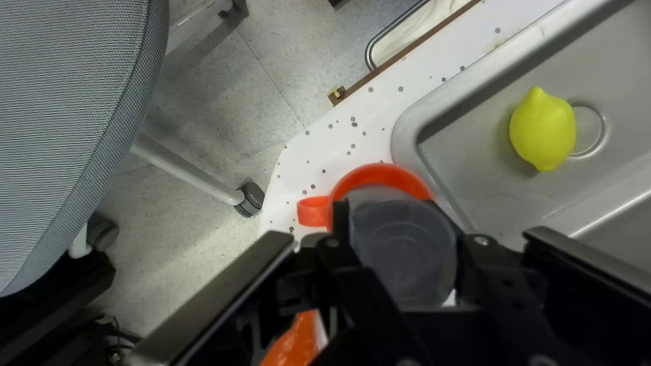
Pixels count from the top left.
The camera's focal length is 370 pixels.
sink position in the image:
x=500, y=206
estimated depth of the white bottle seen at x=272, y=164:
Not in frame
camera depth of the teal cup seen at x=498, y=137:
No teal cup in view
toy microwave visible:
False
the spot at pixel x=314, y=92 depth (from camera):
30.1 inches
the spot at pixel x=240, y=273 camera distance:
4.2 inches
